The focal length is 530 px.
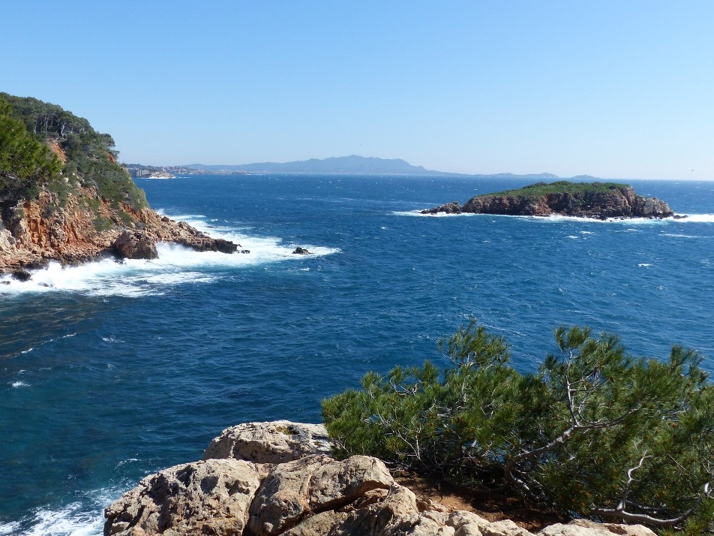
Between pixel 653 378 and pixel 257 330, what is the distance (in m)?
28.8

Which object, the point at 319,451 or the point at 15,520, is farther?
the point at 15,520

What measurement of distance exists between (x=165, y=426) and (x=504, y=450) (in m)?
16.5

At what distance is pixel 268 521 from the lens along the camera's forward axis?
7782 millimetres

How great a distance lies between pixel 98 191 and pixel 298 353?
39.9 m

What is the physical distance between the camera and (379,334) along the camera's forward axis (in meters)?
34.0

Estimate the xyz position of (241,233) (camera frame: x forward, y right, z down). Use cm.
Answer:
(7651, -1671, -505)

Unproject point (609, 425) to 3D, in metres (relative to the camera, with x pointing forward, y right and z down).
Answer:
(9.49, 4.53, 2.82)

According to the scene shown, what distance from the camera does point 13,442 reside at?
20340 mm

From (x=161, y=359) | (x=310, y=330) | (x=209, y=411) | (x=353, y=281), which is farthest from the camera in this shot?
(x=353, y=281)

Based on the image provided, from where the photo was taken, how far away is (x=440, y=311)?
3935 centimetres

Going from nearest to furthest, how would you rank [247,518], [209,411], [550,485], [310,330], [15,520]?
1. [247,518]
2. [550,485]
3. [15,520]
4. [209,411]
5. [310,330]

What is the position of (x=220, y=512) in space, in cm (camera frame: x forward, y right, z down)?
(817, -210, 377)

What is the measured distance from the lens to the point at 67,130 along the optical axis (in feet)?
209

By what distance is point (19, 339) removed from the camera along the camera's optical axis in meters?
31.0

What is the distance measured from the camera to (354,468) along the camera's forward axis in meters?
8.21

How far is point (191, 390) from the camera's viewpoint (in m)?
25.9

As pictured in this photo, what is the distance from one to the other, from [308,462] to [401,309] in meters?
31.2

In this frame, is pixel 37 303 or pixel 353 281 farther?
pixel 353 281

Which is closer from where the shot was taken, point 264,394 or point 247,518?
point 247,518

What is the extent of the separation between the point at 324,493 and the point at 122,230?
5550cm

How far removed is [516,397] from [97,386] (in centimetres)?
2203

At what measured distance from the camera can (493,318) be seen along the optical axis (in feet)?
123
